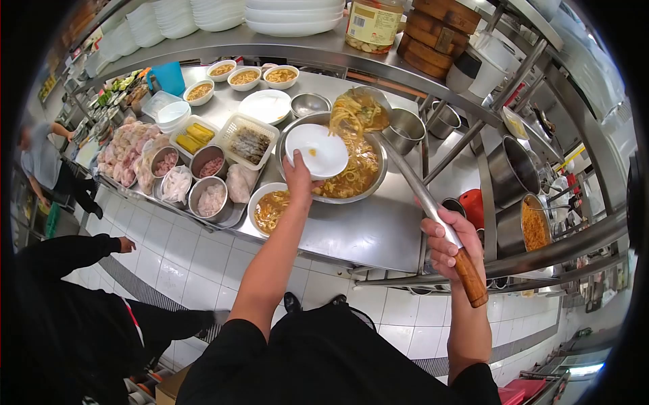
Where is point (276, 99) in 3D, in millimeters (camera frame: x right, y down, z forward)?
(-233, -475, 845)

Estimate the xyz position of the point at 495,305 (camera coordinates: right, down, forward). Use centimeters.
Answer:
(175.6, 108.5, 143.3)

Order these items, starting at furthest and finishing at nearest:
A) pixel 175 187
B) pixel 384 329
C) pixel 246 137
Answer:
pixel 384 329 > pixel 246 137 > pixel 175 187

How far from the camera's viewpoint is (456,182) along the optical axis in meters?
0.82

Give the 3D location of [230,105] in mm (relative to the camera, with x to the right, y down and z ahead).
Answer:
(-463, -461, 829)

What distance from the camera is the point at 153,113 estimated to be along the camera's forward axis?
749 millimetres

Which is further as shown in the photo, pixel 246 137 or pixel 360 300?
pixel 360 300

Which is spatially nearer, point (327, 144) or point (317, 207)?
point (327, 144)

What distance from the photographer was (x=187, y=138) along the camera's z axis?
26.99 inches

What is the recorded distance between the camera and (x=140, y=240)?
1.30m

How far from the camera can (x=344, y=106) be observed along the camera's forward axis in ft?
1.39

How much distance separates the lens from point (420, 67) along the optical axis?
13.14 inches

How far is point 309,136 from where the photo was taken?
0.56 meters

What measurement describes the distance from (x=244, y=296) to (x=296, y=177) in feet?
0.91

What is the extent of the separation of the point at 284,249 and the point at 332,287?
1137 mm

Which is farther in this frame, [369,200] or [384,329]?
[384,329]

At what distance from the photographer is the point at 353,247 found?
0.65 meters

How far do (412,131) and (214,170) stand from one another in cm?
80.9

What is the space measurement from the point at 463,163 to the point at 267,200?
3.082 ft

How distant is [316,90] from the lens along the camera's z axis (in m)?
0.93

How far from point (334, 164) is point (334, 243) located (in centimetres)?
25.7

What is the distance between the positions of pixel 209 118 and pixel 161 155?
0.29m

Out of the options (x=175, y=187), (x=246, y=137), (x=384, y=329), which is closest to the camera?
(x=175, y=187)
